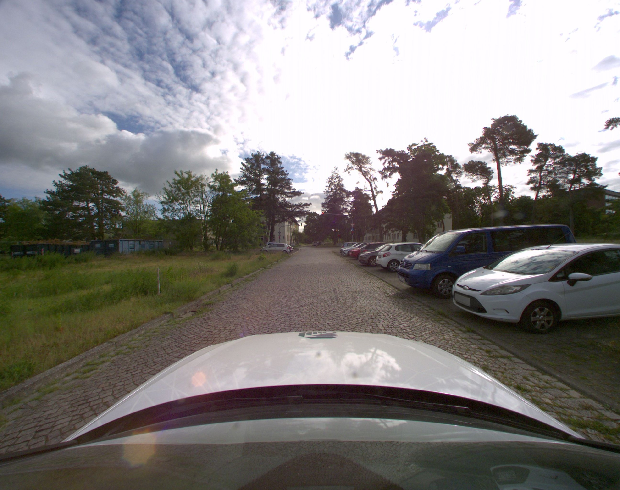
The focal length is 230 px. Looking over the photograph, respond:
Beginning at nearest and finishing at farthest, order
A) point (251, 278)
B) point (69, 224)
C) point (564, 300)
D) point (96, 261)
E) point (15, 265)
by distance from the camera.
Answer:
point (564, 300), point (251, 278), point (15, 265), point (96, 261), point (69, 224)

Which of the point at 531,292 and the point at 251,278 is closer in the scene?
the point at 531,292

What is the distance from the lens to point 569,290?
4.04 m

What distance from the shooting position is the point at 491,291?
430cm

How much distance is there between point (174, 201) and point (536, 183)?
6850cm

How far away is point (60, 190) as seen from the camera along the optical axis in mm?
46012

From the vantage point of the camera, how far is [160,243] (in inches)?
1072

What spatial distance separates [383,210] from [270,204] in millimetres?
27205

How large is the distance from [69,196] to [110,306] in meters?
61.5

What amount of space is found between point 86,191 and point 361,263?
6446 cm

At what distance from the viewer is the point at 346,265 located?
15.2 m

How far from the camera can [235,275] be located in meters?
10.1

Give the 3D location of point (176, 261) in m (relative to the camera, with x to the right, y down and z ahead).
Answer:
(-11.28, 1.42, 19.03)

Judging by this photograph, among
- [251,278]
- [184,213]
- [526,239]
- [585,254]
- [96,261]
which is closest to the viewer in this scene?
[585,254]

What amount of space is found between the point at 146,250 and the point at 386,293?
24657 millimetres

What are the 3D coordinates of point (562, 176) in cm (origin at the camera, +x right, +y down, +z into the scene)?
(4995, -1337, 4663)

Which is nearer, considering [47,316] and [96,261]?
[47,316]

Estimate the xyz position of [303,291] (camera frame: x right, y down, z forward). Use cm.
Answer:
(-33, 148, 731)

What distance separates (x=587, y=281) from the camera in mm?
4038

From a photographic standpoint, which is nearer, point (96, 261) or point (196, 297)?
point (196, 297)

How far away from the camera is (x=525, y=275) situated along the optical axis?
4224 mm

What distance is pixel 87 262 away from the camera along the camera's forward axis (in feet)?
53.5

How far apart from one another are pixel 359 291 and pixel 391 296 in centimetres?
94
